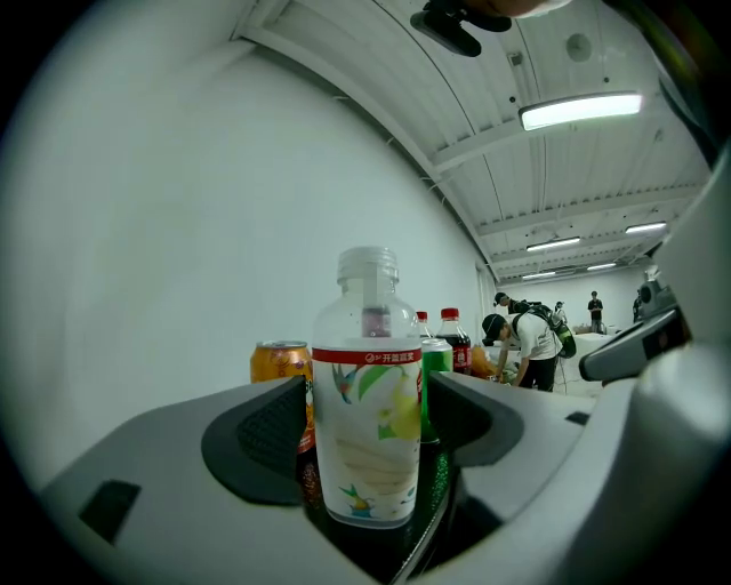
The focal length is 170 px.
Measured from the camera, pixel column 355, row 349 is 8.4 cm away.
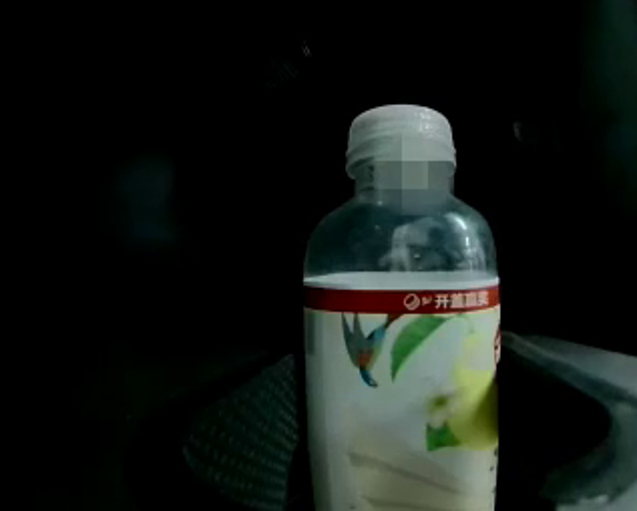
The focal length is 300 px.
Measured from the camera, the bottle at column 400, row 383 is 7.2 cm away.
